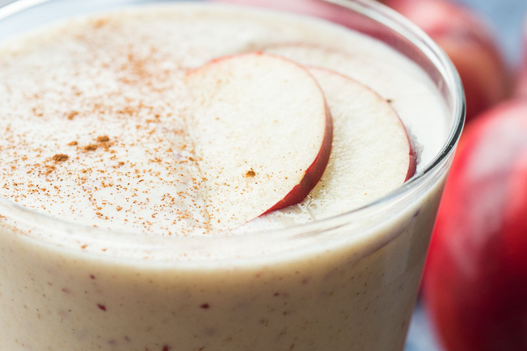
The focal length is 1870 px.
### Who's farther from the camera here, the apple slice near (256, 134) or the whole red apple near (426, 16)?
the whole red apple

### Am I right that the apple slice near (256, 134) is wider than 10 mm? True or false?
true

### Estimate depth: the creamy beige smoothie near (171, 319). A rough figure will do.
27 cm

